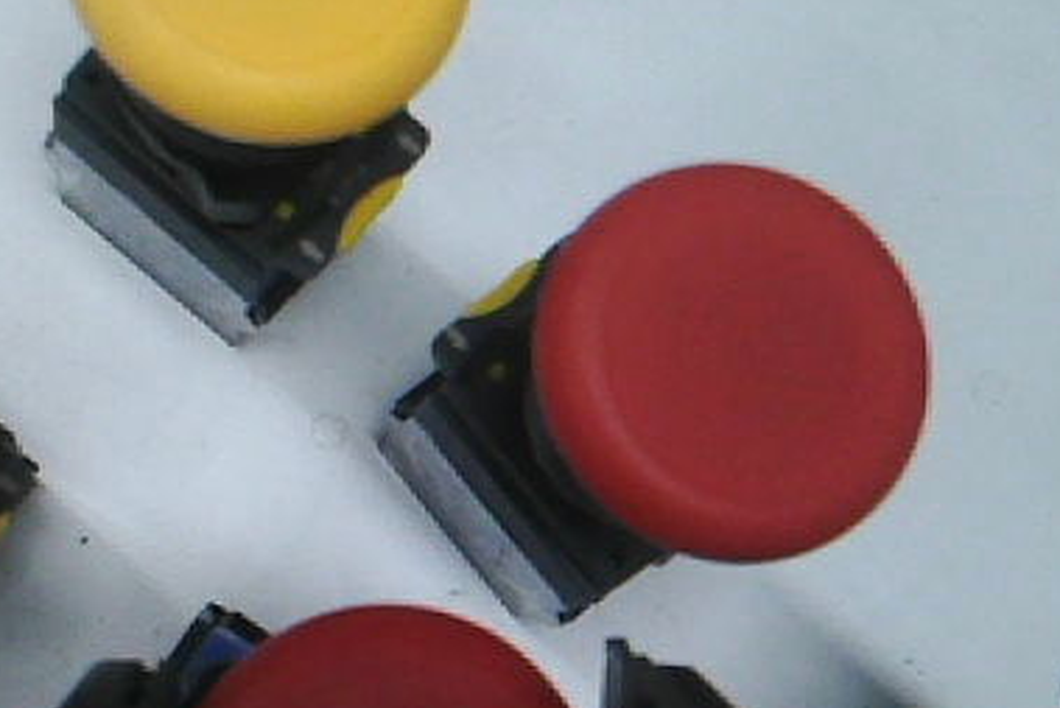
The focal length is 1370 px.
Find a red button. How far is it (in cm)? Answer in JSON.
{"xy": [731, 342], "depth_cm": 12.7}
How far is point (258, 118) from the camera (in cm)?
12.5
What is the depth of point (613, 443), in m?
0.124
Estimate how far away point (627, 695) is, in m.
0.118
